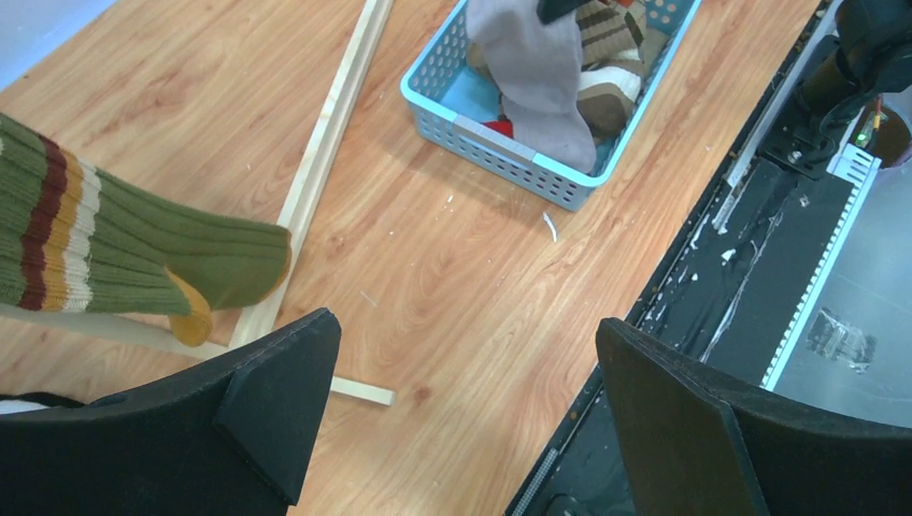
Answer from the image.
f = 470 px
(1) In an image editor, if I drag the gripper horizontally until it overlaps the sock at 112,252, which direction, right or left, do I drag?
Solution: Left
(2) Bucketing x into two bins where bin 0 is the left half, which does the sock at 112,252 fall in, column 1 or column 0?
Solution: Column 0
